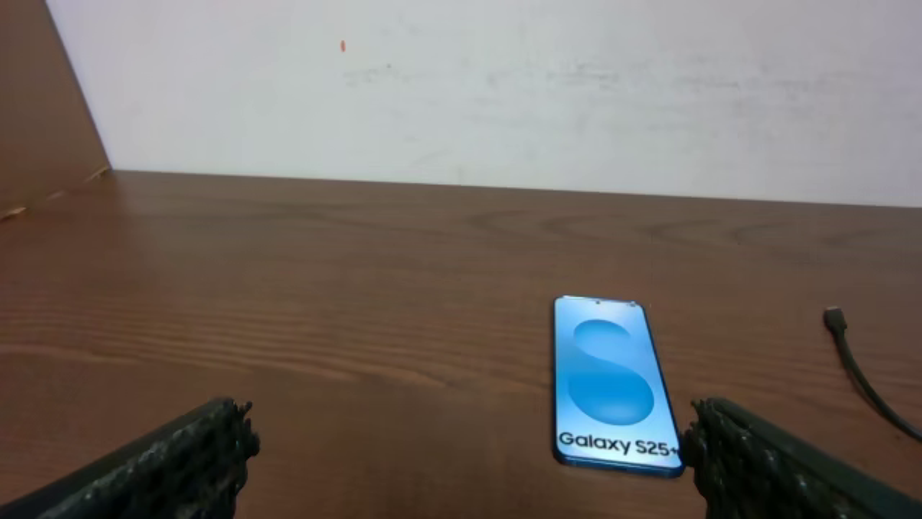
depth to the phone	27.8cm
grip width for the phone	7.3cm
